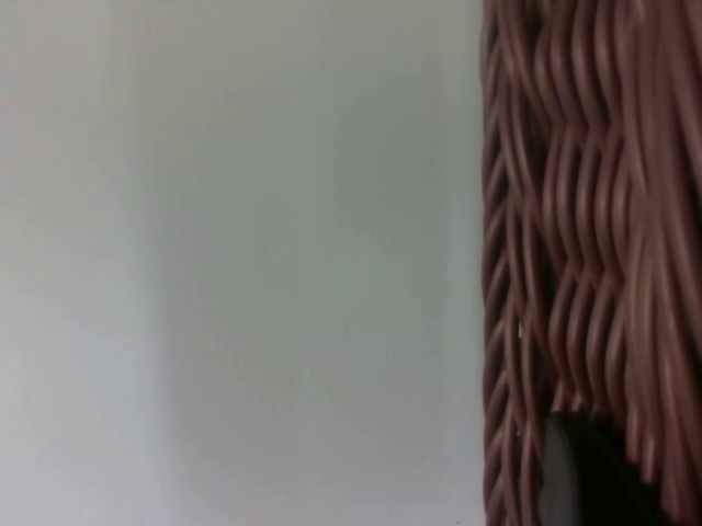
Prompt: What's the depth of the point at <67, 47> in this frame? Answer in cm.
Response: Around 21.7 cm.

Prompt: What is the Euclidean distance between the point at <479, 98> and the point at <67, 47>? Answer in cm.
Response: Around 14.7 cm.

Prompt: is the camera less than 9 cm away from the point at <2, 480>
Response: Nope.

